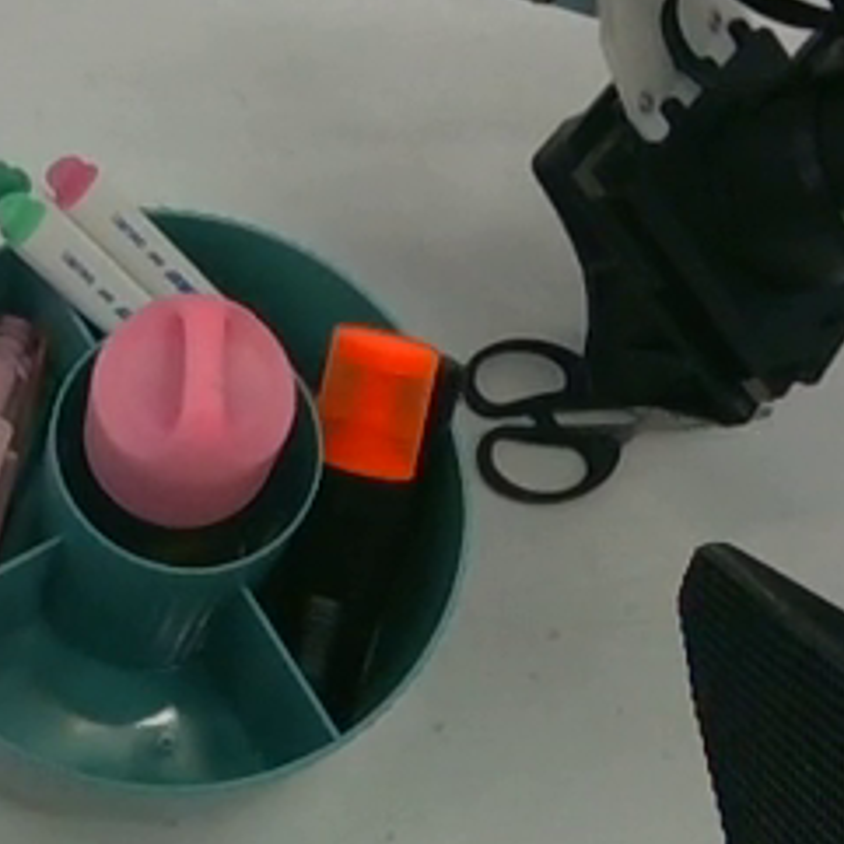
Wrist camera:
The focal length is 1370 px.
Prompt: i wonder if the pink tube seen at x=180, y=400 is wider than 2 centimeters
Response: Yes

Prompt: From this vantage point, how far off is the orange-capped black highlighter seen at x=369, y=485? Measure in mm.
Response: 332 millimeters

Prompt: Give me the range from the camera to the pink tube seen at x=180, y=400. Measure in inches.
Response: 10.4 inches

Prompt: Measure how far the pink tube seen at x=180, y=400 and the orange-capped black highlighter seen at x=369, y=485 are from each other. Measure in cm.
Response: 8.0 centimeters

